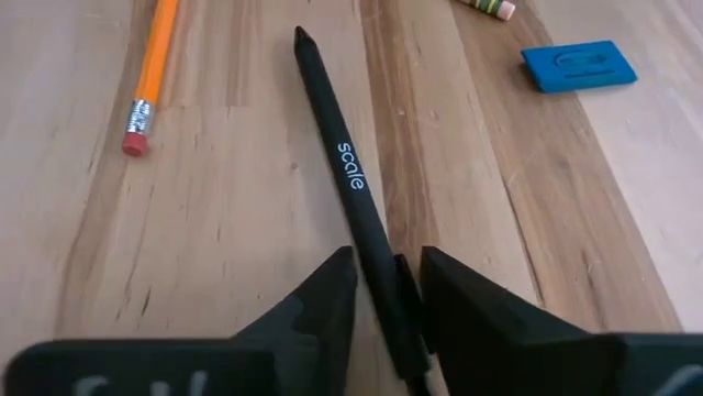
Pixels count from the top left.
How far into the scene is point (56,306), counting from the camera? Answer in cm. Approx. 10.1cm
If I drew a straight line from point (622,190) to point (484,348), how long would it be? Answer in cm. Approx. 10.4cm
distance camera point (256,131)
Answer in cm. Approx. 13.1cm
